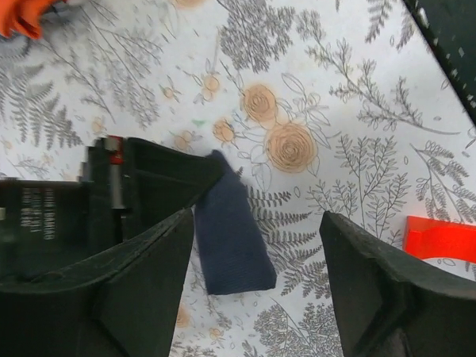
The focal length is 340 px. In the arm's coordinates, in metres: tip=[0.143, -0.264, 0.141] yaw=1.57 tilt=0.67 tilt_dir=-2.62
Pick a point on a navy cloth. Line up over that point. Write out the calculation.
Navy cloth: at (237, 266)
Spot straight below the gripper: (318, 158)
Gap right in the image ≈ -0.045 m
Gap up in the image ≈ -0.073 m
Image right, in the arm's axes = (cos(yaw), sin(yaw)) = (cos(1.57), sin(1.57)) = (0.001, 1.000)
Image up, in the arm's axes = (-sin(yaw), cos(yaw)) = (-1.000, 0.001)
Move = gap right * image right + gap up * image up = -0.045 * (0.001, 1.000) + (-0.073) * (-1.000, 0.001) = (0.073, -0.045) m
Goal = tip + move = (0.143, -0.264) + (0.073, -0.045) = (0.216, -0.309) m
Distance to move = sqrt(0.073^2 + (-0.045)^2) = 0.086 m
Lined up before moving (within 0.02 m)? 0.086 >= 0.02, so no
